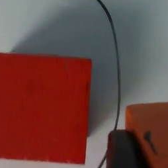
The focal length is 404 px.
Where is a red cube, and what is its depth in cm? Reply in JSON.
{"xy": [37, 106], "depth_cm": 19.3}
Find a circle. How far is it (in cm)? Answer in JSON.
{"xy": [112, 37], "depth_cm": 25.3}
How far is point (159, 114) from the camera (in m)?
0.13
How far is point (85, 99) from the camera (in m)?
0.19
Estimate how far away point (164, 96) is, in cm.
25.1
